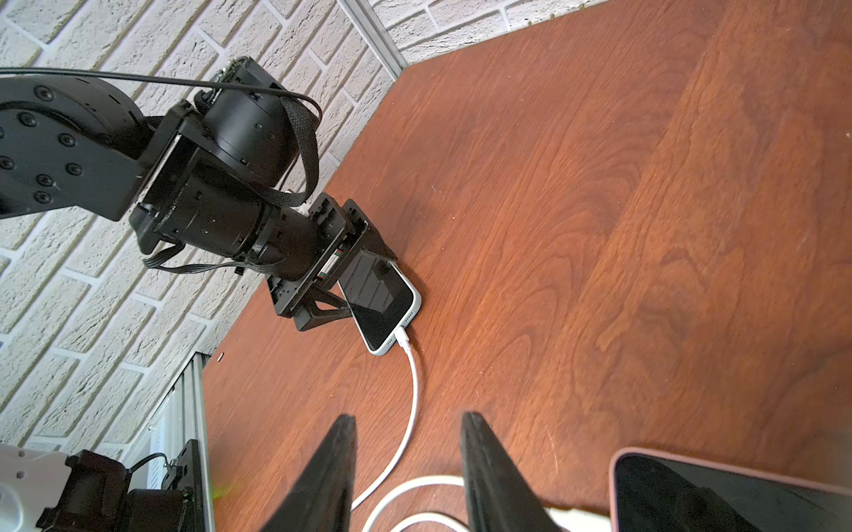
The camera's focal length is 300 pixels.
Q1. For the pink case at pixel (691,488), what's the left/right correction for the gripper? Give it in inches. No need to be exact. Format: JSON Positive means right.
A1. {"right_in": 5}

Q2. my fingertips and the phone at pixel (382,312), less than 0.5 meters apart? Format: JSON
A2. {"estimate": true}

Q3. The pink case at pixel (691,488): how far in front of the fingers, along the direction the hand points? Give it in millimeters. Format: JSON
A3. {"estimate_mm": 18}

